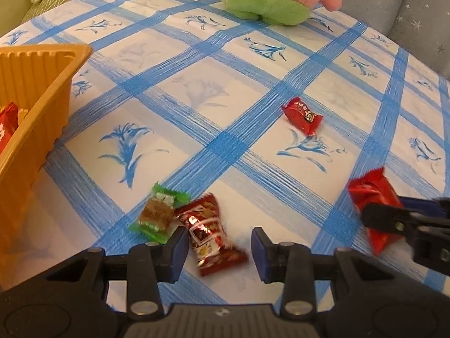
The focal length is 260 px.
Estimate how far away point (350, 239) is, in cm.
18.4
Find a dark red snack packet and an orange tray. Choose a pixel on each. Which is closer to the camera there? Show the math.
Dark red snack packet: at (215, 254), depth ~ 15.6 cm
Orange tray: at (33, 77), depth ~ 19.1 cm
Compare the depths: 15.6 < 19.1
Closer: dark red snack packet
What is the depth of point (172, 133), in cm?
22.2
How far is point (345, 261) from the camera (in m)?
0.082
